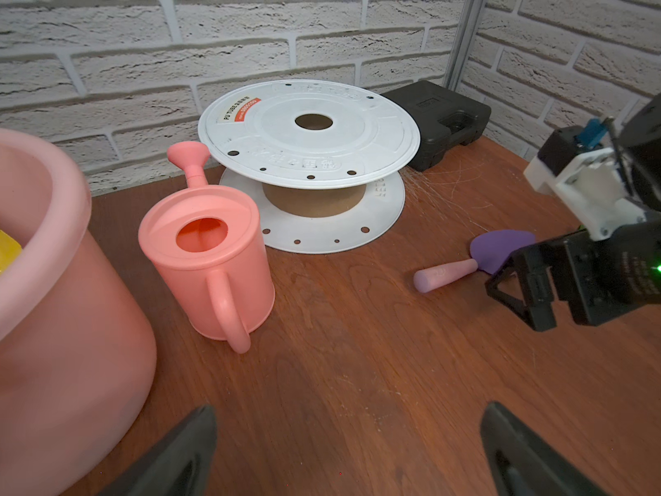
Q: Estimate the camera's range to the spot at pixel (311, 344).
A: Approximately 29.8 cm.
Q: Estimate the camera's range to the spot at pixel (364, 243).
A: Approximately 38.7 cm.
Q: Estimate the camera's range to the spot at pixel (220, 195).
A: Approximately 26.3 cm.
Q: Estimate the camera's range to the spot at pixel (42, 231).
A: Approximately 14.2 cm.
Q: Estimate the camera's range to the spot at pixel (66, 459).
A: Approximately 19.3 cm.
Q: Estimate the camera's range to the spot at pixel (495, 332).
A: Approximately 31.0 cm.
